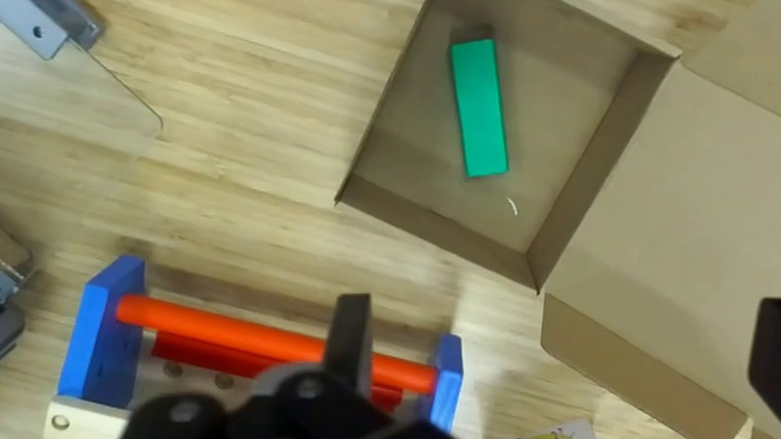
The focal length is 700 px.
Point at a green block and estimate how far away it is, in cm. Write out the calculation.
Position in the image: (471, 55)
Edge pixels: (471, 41), (486, 174)
Apparent size = √((486 - 471)² + (174 - 41)²) = 134 px
Physical size ≈ 9.0 cm
Depth = focal length × physical size / apparent size = 700 × 9.0 / 134 = 47.0 cm
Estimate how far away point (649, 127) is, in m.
0.424
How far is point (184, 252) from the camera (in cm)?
53.0
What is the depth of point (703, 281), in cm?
42.9
